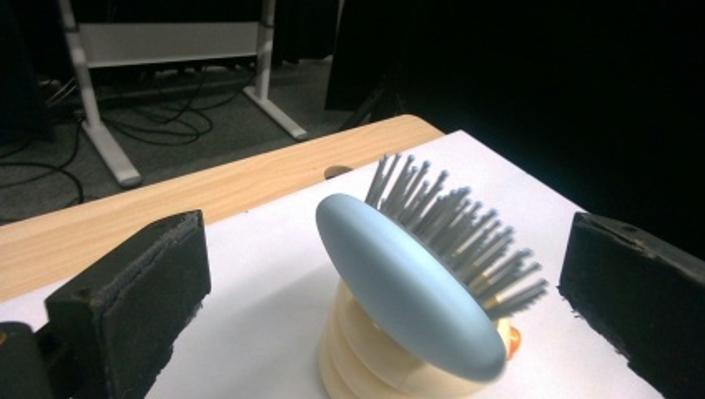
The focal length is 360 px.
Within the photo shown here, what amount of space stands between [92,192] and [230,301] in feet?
3.852

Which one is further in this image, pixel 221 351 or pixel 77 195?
pixel 77 195

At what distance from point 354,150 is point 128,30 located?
3.977 feet

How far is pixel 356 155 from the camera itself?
505 millimetres

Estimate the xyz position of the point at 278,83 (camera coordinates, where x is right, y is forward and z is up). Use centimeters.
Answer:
(-41.3, 200.6, 64.5)

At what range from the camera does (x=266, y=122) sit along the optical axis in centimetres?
169.9

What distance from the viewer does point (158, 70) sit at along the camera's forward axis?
5.737ft

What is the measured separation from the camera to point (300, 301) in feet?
0.950

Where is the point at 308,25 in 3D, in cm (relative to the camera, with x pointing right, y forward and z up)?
(-26.2, 212.6, 102.9)

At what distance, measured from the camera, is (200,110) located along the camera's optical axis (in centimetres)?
164.0

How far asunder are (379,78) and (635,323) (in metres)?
1.616

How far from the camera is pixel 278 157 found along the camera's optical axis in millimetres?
460

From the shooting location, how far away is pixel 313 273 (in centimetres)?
31.3

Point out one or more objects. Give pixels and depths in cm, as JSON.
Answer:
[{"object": "hairbrush", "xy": [416, 286], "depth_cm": 8.1}]

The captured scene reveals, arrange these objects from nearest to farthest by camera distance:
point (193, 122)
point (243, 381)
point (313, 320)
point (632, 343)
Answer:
point (632, 343) < point (243, 381) < point (313, 320) < point (193, 122)

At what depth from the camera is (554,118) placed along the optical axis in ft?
2.876

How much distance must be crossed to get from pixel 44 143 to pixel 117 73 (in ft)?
1.629

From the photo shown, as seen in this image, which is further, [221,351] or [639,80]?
[639,80]
